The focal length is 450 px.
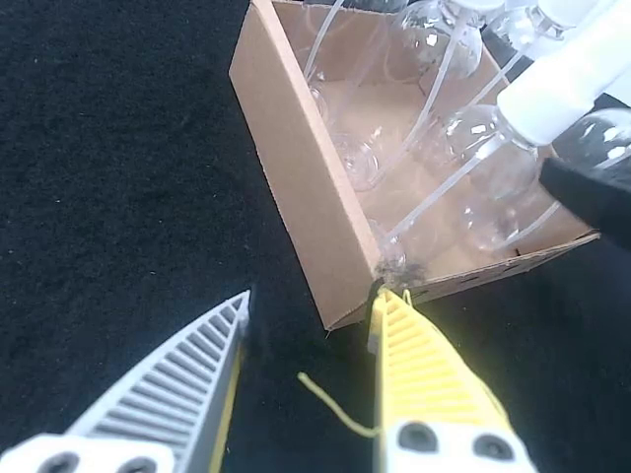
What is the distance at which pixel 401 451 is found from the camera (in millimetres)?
78

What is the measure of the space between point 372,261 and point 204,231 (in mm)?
86

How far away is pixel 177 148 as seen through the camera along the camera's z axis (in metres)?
0.230

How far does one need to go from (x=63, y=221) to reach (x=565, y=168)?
0.685 feet

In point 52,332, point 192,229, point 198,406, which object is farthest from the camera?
point 192,229

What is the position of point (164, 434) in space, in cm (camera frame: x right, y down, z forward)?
(-2.4, 3.4, 7.7)

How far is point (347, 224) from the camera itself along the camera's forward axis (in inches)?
6.92

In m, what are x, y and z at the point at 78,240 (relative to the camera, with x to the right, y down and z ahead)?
(-0.094, 0.003, 0.188)

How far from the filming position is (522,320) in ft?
0.831

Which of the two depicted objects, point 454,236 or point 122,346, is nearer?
point 122,346

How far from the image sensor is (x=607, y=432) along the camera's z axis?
0.775ft

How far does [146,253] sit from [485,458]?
159 millimetres

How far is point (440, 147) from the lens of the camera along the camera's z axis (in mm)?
303

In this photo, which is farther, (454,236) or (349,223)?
(454,236)

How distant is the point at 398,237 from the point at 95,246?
15.2 centimetres

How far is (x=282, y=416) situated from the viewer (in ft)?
0.597

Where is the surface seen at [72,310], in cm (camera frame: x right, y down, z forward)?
(-8.9, 3.0, 17.4)

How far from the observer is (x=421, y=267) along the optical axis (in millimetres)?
244

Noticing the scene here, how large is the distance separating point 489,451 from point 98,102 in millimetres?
226

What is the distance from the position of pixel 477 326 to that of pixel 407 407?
0.542 feet

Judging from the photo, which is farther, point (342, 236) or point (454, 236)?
point (454, 236)

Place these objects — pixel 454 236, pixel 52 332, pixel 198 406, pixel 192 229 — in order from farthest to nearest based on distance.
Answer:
pixel 454 236 → pixel 192 229 → pixel 52 332 → pixel 198 406

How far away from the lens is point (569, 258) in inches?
11.57
